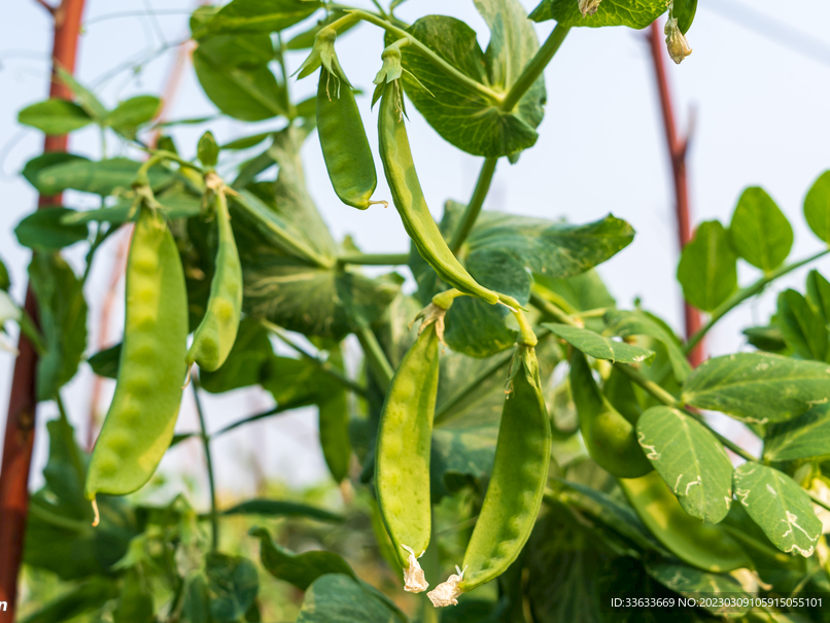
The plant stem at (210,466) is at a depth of 31.5 cm.
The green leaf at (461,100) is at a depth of 22.5 cm.
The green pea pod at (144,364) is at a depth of 23.0 cm.
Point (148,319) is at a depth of 23.5 cm.
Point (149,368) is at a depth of 23.0 cm.
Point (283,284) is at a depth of 28.4 cm.
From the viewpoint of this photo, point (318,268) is 28.5 cm away.
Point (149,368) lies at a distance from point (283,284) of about 6.6 cm.
